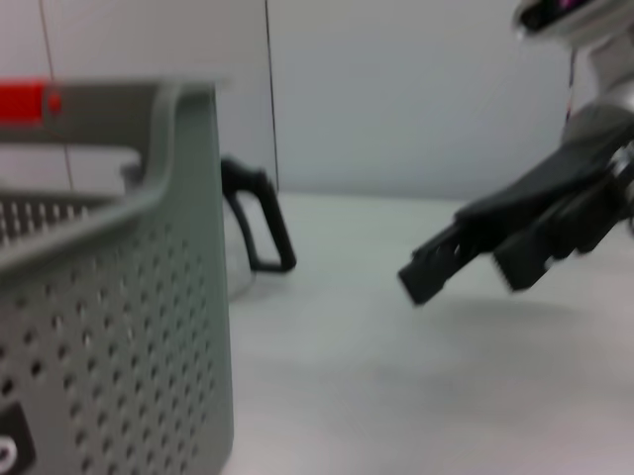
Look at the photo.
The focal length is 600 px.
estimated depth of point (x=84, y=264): 185 mm
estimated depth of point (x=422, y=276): 270 mm
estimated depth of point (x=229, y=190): 483 mm
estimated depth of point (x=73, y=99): 318 mm
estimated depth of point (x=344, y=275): 542 mm
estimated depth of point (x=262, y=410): 352 mm
